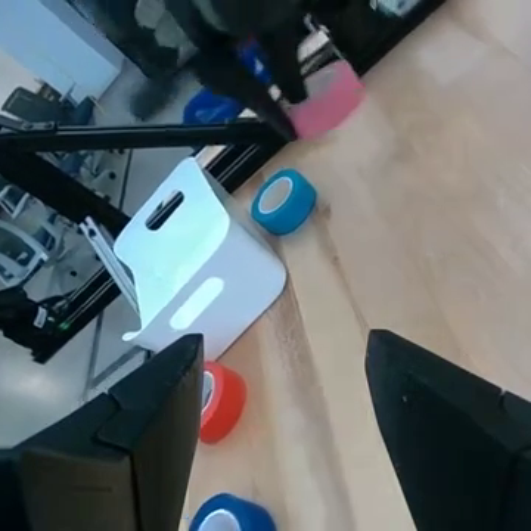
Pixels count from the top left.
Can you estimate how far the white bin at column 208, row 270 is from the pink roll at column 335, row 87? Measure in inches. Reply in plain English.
The segment joining the pink roll at column 335, row 87 and the white bin at column 208, row 270 has a length of 6.4 inches.
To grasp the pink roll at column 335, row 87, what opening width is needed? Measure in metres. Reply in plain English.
The real width of the pink roll at column 335, row 87 is roughly 0.053 metres.
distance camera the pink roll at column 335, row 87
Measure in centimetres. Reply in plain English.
In camera coordinates, the pink roll at column 335, row 87 has a depth of 33.3 centimetres.
